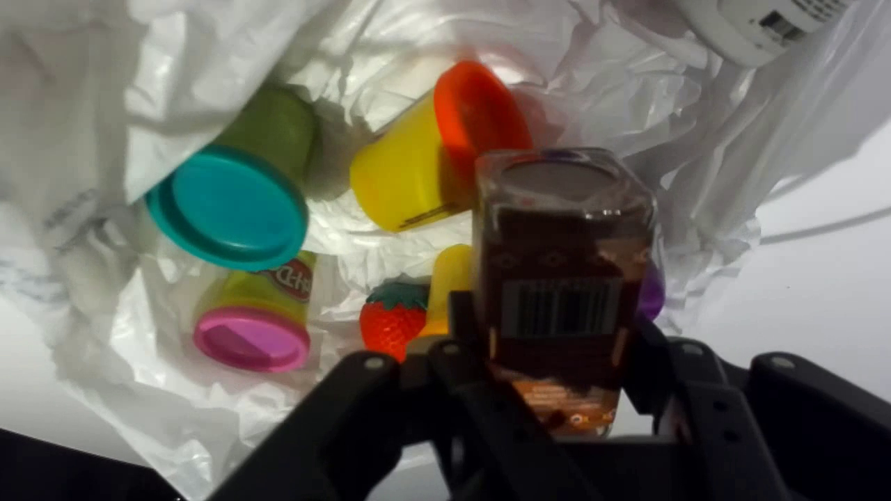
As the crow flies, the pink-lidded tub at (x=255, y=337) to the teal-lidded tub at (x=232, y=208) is 8.3 cm.
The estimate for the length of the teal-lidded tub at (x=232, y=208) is 6.1 cm.
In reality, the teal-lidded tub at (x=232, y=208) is 4.1 cm wide.
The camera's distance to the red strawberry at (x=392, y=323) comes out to 24.8 cm.
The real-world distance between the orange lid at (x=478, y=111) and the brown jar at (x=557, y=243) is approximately 6.4 cm.
